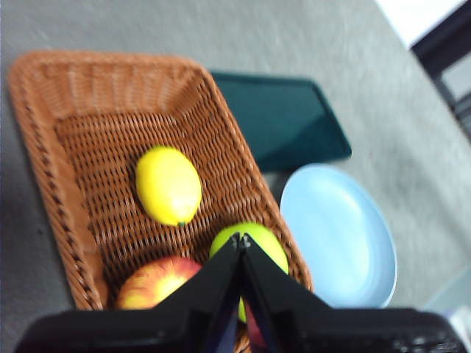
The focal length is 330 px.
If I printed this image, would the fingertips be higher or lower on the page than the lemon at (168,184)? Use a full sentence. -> In the image, the fingertips appear lower than the lemon at (168,184).
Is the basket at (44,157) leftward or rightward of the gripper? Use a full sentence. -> The lateral correction needed for the basket at (44,157) is to the left.
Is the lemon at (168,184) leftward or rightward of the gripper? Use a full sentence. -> The lateral correction needed for the lemon at (168,184) is to the left.
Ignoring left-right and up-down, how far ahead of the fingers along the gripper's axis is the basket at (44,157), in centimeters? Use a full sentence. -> Looking down the gripper's axis, the fingertips are behind the basket at (44,157) by 12.0 centimeters.
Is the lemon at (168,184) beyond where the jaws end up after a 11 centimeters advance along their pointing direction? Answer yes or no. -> yes
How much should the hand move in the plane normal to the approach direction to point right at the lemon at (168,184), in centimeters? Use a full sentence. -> The alignment correction needed for the lemon at (168,184) in the tool frame is 6.3 centimeters to the left and 3.6 centimeters down.
